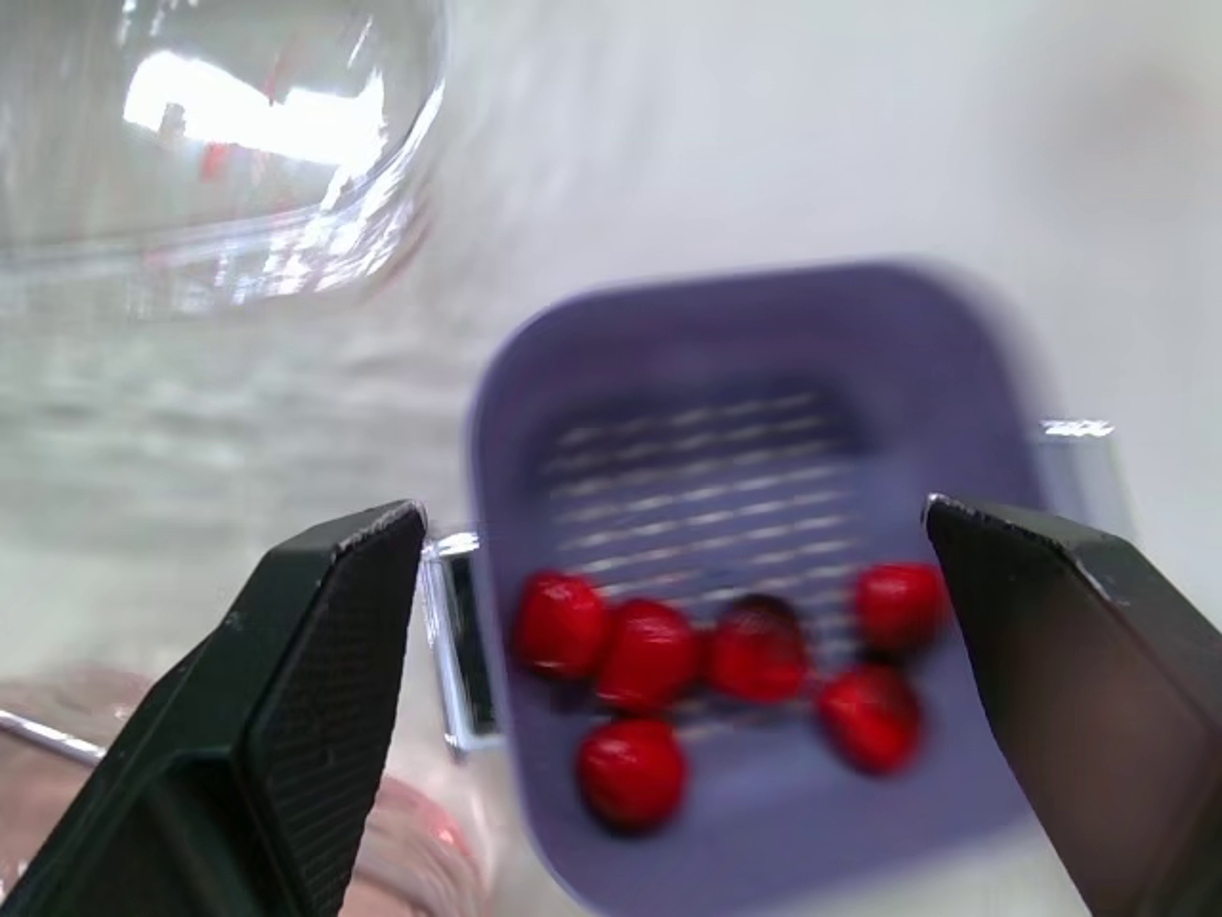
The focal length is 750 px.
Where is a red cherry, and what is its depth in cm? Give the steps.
Position in the image: (631, 763)
Edge pixels: (632, 721), (632, 830)
Span in pixels = 830 - 721 = 109 px
Real span: about 2.9 cm
Distance = focal length * real span / span in pixels = 750 * 2.9 / 109 = 20.0 cm
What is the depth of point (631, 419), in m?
0.234
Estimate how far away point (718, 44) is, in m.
0.259
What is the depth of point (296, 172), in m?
0.230
